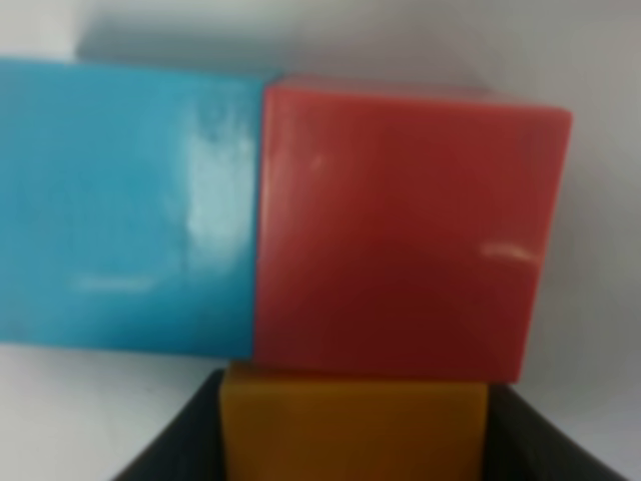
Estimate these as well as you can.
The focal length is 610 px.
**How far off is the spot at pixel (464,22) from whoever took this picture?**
about 11.5 centimetres

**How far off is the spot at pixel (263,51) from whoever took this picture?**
about 11.7 centimetres

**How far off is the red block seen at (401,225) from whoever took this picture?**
about 8.8 centimetres

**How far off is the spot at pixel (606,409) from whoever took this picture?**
about 13.6 centimetres

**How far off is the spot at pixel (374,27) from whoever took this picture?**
about 11.5 centimetres

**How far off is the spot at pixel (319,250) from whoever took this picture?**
about 8.9 centimetres

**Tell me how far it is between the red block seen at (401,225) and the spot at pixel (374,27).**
about 4.7 centimetres

